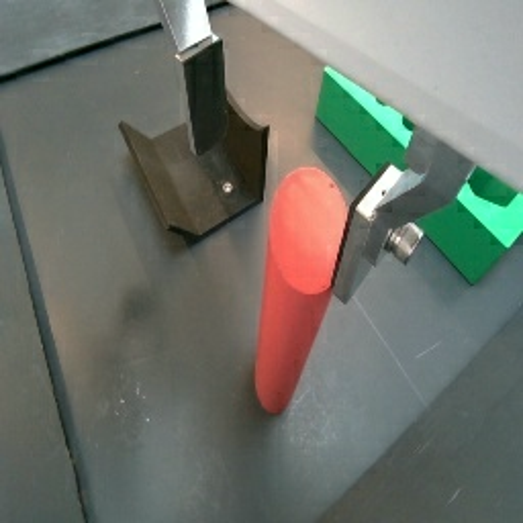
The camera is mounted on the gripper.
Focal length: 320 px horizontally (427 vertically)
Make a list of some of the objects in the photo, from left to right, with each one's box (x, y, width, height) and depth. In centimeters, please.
1. black metal bracket: [118, 96, 152, 145], 33.2 cm
2. red cylinder: [255, 168, 92, 247], 14.3 cm
3. green block: [317, 67, 206, 217], 28.1 cm

